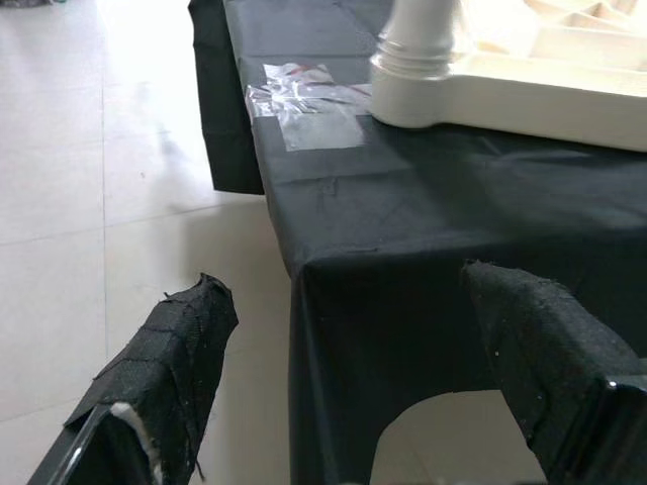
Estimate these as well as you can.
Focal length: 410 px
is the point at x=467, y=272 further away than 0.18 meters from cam No.
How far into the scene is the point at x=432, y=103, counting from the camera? Approximately 0.278 meters.
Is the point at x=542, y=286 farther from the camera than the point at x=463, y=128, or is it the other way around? The point at x=463, y=128 is the more distant one.
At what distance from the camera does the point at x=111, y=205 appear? Close to 1.142 meters.
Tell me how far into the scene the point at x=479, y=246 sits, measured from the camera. Roughly 0.203 meters.
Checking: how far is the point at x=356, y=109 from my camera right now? The camera is 0.306 meters from the point at x=356, y=109.
